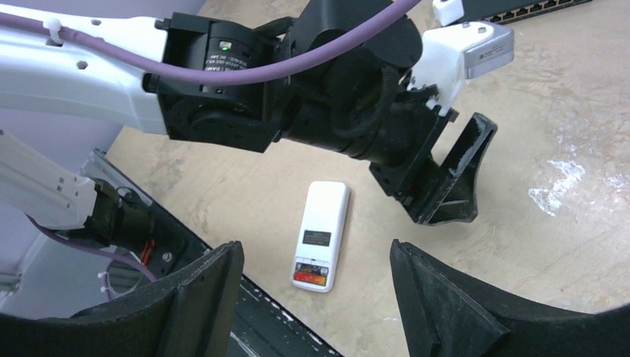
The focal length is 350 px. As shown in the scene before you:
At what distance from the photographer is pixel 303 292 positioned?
0.43 m

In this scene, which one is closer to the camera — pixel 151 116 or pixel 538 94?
pixel 151 116

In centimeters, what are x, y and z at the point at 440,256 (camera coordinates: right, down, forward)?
(13.4, 8.3, 37.1)

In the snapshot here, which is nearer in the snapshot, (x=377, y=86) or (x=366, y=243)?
(x=377, y=86)

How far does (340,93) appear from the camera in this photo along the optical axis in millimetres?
224

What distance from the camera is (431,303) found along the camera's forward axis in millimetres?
94

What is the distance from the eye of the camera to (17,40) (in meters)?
0.20

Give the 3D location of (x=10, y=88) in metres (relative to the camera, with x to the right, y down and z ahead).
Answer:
(-0.184, -0.054, 0.212)

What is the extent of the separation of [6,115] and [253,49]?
0.64 metres

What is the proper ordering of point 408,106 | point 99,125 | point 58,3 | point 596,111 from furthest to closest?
point 99,125, point 58,3, point 596,111, point 408,106

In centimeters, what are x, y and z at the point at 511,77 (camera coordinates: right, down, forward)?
(23.0, -11.7, 40.2)

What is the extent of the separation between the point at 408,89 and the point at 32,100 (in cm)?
26.1

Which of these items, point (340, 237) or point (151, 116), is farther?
point (340, 237)

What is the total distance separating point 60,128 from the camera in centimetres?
69.8

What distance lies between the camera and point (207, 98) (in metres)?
0.21

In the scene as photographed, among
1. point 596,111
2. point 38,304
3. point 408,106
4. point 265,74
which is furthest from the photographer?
point 38,304

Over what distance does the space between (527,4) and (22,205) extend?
619 mm

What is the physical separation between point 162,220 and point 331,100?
44.9 cm

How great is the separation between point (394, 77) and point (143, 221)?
0.49m

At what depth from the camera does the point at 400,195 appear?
302 millimetres

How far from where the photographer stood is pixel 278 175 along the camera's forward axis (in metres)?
0.51

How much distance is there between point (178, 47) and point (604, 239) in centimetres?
38.8

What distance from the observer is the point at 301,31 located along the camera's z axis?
0.21m
